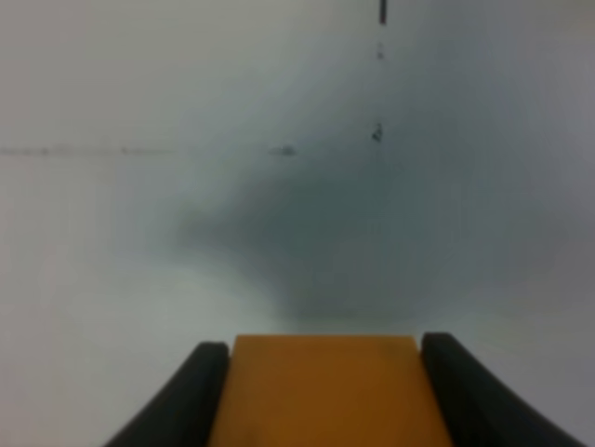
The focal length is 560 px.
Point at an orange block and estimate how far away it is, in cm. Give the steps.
Pixel: (298, 391)
Endpoints: (223, 391), (431, 391)
Size in pixels = 431 - 223 = 208 px
Physical size ≈ 3.9 cm
Distance = focal length · physical size / size in pixels = 560 · 3.9 / 208 = 10.5 cm
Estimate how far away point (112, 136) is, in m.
0.182
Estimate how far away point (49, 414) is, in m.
0.198
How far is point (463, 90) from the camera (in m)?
0.176
